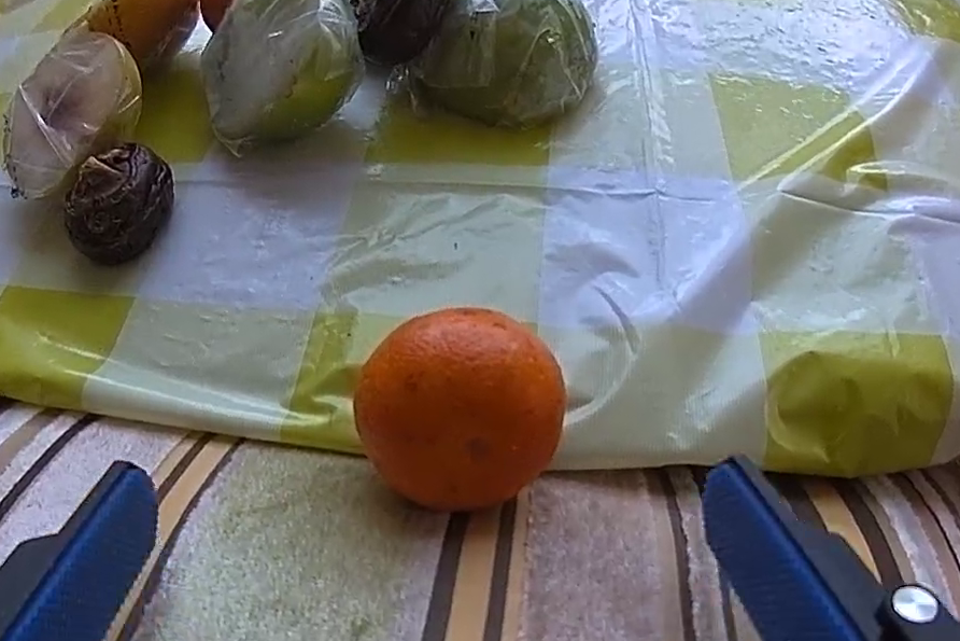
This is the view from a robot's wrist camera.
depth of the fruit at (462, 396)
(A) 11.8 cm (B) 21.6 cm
(A)
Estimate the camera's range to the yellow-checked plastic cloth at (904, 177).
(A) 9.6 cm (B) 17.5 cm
(B)
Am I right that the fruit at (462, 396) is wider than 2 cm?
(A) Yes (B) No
(A)
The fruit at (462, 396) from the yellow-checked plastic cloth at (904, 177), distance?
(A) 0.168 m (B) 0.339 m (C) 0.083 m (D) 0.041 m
(A)
